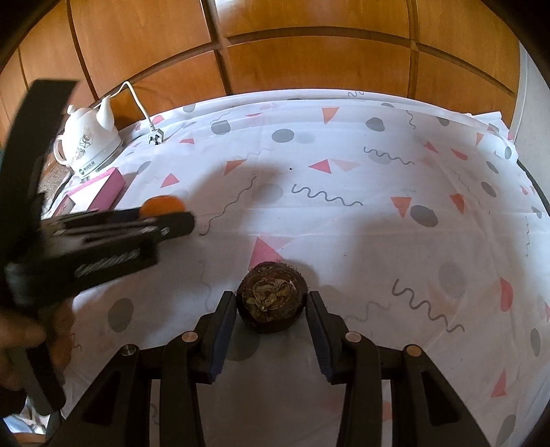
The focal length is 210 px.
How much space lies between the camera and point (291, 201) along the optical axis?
18.9 centimetres

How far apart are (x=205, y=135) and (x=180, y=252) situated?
8.50 inches

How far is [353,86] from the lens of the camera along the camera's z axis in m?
0.312

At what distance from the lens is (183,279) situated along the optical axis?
151mm

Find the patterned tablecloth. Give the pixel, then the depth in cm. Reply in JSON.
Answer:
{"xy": [344, 179], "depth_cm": 19.9}

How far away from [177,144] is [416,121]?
37.7cm

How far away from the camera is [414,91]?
280 mm

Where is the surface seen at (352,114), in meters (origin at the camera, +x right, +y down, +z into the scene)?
(0.117, -0.179, 0.247)

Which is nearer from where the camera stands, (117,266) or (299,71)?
(117,266)

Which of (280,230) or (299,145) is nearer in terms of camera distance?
(280,230)

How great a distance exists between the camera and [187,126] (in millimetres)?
361

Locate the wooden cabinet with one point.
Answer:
[309, 52]

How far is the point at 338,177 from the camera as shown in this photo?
0.661ft

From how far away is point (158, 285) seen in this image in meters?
0.149

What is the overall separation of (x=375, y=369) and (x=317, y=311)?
45mm

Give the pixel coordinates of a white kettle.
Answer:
[87, 144]

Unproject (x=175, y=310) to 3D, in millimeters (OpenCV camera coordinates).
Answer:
(-69, 50, 135)

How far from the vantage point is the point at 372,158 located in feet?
0.709

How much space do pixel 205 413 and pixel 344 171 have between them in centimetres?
24.1

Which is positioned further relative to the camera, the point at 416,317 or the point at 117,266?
the point at 416,317
